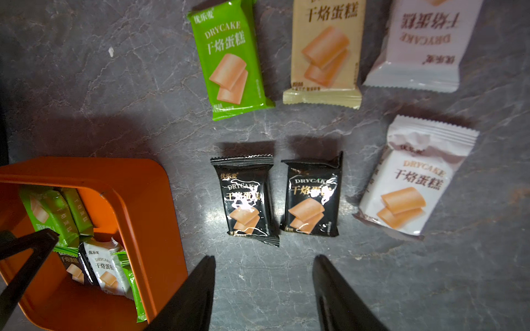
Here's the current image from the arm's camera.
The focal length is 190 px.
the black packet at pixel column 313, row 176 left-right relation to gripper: right
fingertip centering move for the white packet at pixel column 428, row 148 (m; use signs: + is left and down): [-0.116, -0.037]
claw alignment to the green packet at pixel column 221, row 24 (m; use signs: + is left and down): [+0.029, -0.110]
